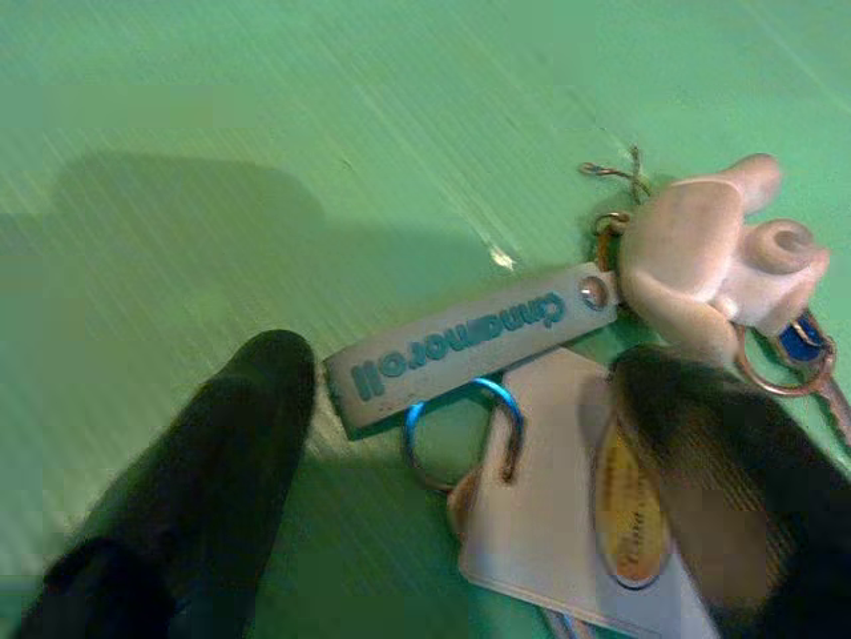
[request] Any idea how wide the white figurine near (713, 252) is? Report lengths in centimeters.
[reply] Roughly 3.3 cm
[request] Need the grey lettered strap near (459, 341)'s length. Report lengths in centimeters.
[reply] Roughly 6.5 cm
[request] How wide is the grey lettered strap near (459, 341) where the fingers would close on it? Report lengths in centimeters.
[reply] Roughly 1.5 cm
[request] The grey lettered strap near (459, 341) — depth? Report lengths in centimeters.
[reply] Roughly 10.4 cm
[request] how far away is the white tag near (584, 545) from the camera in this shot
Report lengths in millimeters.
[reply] Roughly 97 mm
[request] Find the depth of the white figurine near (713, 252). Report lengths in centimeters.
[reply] Roughly 10.9 cm
